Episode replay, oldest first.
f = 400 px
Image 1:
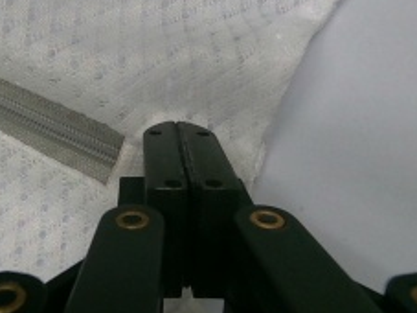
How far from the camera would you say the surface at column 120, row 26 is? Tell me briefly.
I'd estimate 0.135 metres.
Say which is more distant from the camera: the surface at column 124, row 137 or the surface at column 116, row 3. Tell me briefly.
The more distant is the surface at column 116, row 3.
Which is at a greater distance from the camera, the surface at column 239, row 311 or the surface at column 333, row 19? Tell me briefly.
The surface at column 333, row 19 is further away.
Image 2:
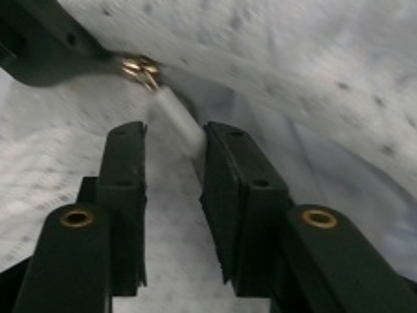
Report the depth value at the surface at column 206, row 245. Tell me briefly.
Around 0.128 metres.
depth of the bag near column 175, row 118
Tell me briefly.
About 0.109 metres from the camera.
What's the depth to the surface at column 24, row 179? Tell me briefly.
Depth: 0.131 metres.
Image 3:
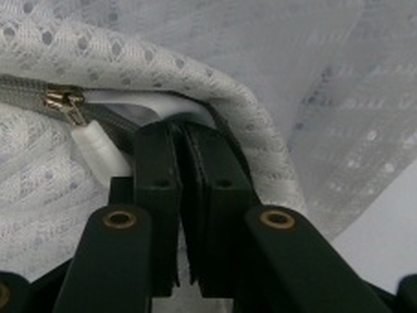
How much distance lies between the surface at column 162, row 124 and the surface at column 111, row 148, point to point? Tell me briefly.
roughly 0.017 metres
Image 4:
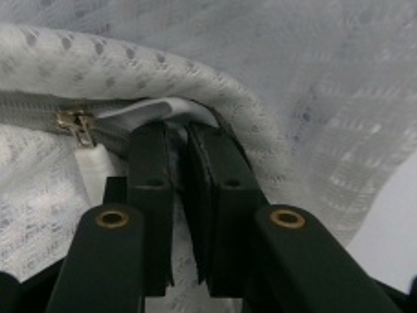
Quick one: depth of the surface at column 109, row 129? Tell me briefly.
It's 0.115 metres away.
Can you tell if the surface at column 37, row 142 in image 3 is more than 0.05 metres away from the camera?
Yes.
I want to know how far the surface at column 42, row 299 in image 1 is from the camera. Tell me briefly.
I'd say 0.053 metres.
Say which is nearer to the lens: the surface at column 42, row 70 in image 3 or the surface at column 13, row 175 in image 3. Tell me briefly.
Pretty sure it's the surface at column 42, row 70 in image 3.
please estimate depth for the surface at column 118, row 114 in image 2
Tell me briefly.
Depth: 0.121 metres.
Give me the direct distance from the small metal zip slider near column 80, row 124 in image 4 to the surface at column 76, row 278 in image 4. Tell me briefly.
Straight line: 0.065 metres.
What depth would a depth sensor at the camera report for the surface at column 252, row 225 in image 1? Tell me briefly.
I'd estimate 0.070 metres.
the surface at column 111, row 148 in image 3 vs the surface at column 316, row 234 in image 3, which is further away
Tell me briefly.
It would be the surface at column 111, row 148 in image 3.
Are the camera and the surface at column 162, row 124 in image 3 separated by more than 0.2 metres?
No.
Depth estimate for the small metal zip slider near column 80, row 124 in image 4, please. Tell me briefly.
0.112 metres.
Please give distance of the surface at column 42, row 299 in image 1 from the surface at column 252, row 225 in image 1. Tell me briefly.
Somewhere around 0.035 metres.
